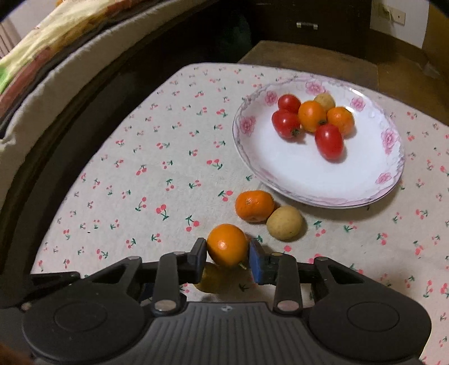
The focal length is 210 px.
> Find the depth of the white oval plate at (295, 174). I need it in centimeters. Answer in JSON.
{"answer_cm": 19.9}
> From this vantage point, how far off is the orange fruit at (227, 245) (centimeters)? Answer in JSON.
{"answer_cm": 13.5}
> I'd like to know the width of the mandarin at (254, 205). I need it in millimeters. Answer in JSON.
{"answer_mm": 35}
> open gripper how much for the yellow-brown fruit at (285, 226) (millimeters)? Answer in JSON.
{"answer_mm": 29}
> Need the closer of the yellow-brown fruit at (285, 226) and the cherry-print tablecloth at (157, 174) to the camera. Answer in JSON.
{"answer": "yellow-brown fruit"}
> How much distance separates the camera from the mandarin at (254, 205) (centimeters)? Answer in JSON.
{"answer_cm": 17.0}
